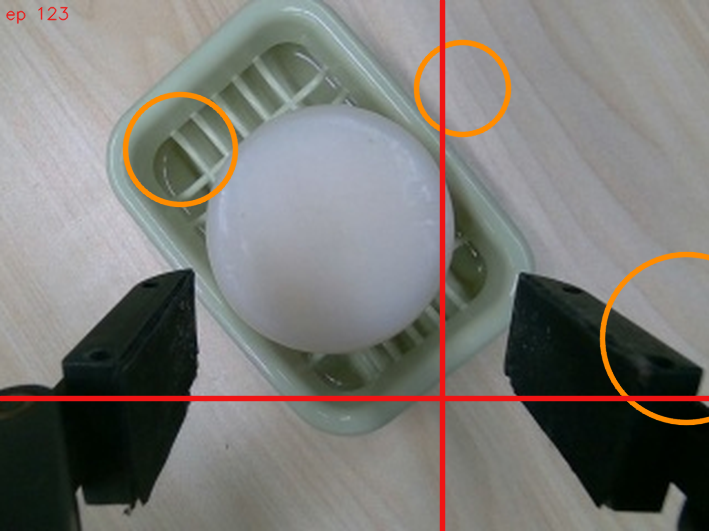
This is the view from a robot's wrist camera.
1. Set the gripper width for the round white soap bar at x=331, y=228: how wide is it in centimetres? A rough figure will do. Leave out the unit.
6
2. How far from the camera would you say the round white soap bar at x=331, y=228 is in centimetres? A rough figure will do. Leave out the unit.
12
